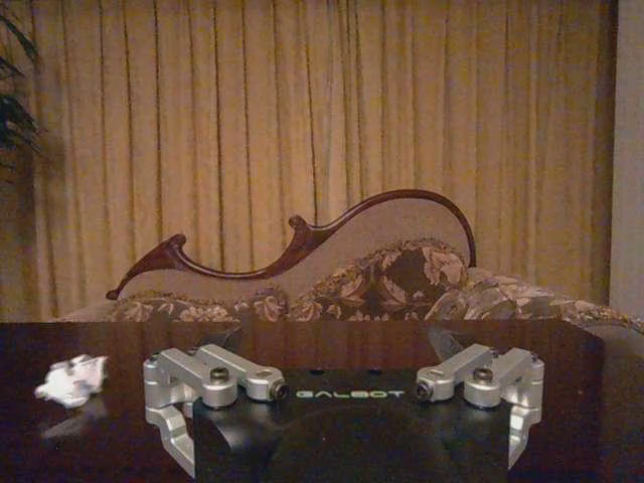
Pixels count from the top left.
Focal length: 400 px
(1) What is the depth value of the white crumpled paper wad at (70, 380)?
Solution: Approximately 0.37 meters.
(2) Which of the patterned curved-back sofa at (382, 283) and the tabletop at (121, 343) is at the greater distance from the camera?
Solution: The patterned curved-back sofa is deeper.
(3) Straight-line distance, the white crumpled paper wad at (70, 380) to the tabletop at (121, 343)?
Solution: About 0.18 meters apart.
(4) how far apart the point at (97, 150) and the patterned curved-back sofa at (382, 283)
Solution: Looks like 1.90 meters.
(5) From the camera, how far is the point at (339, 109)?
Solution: The camera is 2.27 meters from the point at (339, 109).
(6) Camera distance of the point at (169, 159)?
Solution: Looks like 2.32 meters.
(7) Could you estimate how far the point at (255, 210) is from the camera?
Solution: The depth is 2.34 meters.
